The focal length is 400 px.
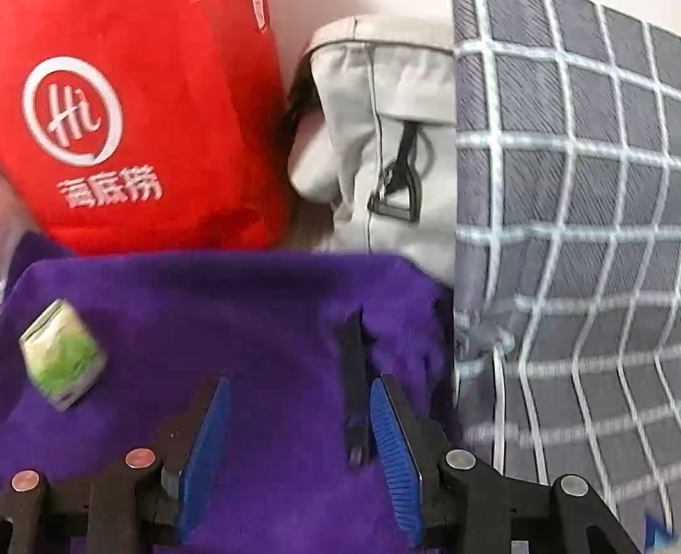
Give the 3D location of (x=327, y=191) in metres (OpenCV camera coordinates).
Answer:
(-0.008, -0.059, 0.269)

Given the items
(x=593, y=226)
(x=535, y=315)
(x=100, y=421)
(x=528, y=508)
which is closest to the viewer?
(x=528, y=508)

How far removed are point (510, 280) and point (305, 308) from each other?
0.134 metres

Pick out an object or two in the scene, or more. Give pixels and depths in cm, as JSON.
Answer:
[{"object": "narrow dark strip", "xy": [353, 392], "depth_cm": 21.7}, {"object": "small green tissue pack", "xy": [62, 360], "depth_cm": 22.2}, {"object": "red paper bag", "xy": [139, 104], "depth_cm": 19.9}, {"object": "purple towel", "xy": [229, 347], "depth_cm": 25.1}, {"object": "grey checked cushion", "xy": [613, 232], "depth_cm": 17.4}, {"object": "buckle", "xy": [405, 151], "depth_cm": 22.6}]

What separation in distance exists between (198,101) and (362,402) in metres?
0.194

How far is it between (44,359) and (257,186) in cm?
20.3

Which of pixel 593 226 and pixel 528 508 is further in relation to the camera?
pixel 593 226

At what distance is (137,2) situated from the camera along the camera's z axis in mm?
153

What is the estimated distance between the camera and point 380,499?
155 millimetres

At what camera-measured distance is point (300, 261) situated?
0.262 m

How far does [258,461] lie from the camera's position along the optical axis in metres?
0.200

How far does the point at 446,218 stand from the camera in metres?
0.232

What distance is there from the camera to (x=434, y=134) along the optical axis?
21.3 cm

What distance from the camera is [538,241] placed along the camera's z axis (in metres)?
0.174

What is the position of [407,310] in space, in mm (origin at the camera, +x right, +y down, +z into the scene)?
(38, 19, 221)

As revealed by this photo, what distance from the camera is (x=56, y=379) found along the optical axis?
215 millimetres

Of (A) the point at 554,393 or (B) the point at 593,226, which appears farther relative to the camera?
(A) the point at 554,393

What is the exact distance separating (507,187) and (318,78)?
0.128m
